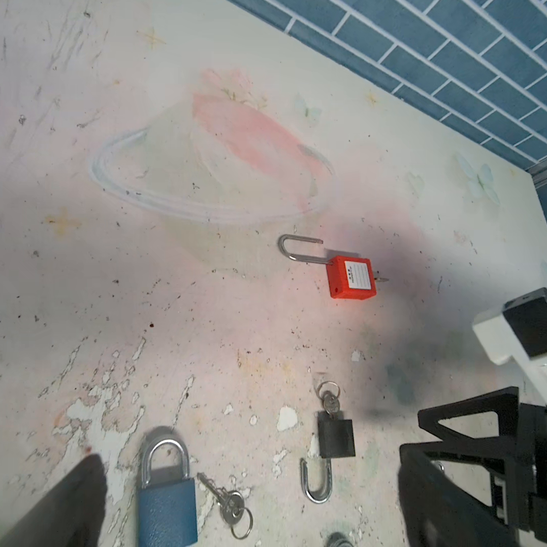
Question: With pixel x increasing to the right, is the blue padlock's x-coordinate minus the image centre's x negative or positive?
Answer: negative

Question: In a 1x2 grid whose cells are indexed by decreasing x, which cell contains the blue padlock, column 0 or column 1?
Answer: column 1

